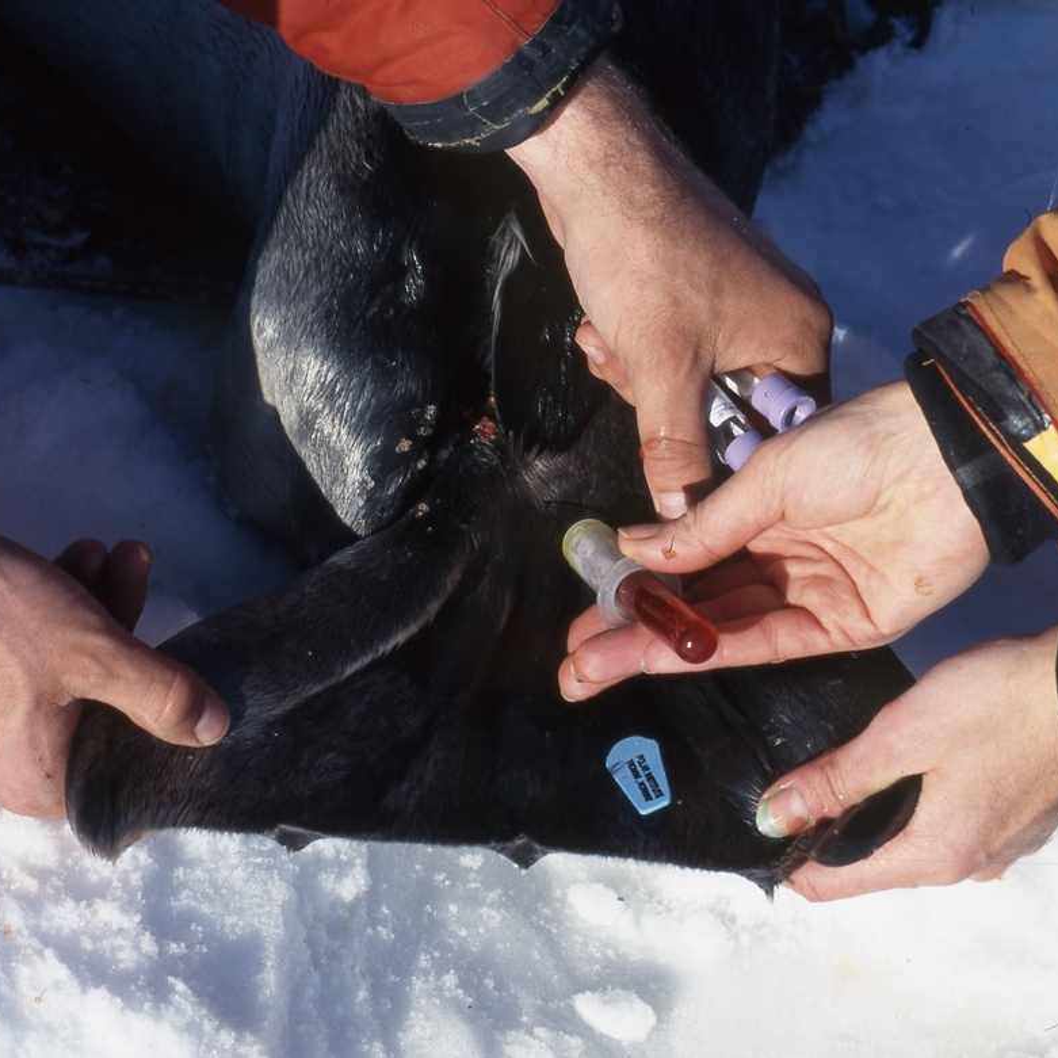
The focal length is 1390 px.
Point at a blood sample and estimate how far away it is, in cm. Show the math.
Location: (636, 592)
Edge pixels: (566, 531), (711, 656)
Size in the image = sqrt((711 - 566)**2 + (656 - 531)**2) = 191 px
Actual size ~ 7.8 cm
Depth = focal length * actual size / size in the image = 1390 * 7.8 / 191 = 56.8 cm
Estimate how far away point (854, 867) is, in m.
0.608
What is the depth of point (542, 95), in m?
0.581
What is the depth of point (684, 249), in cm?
59.6
